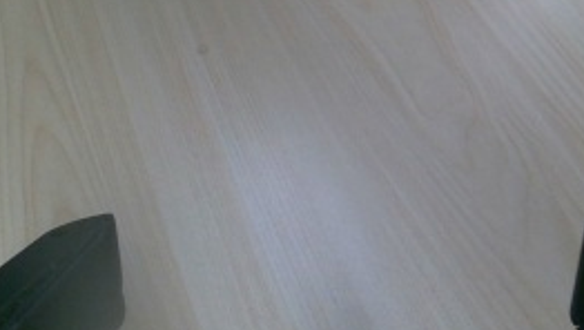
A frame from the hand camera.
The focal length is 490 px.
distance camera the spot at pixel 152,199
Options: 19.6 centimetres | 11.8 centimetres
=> 19.6 centimetres
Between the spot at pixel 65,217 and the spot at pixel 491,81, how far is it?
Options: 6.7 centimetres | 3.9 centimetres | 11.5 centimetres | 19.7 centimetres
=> 19.7 centimetres
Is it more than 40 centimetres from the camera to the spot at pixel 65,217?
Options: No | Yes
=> No
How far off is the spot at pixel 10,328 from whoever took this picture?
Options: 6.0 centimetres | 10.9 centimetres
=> 6.0 centimetres
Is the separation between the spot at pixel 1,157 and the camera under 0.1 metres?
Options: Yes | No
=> No
